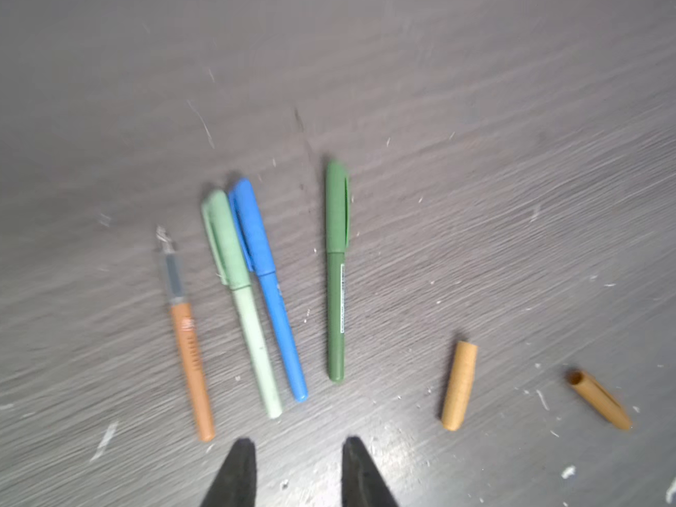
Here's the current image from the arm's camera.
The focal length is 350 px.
**If the photo is cropped starting at the lower edge, would the pale green pen seen at <218, 219> be removed before the orange-brown pen seen at <184, 324>?
1. yes
2. no**
2. no

**If you slide a sheet of paper down over the printed photo from its top edge, which of the pale green pen seen at <218, 219> or the orange-brown pen seen at <184, 324> gets hidden first?
1. the pale green pen
2. the orange-brown pen**
1. the pale green pen

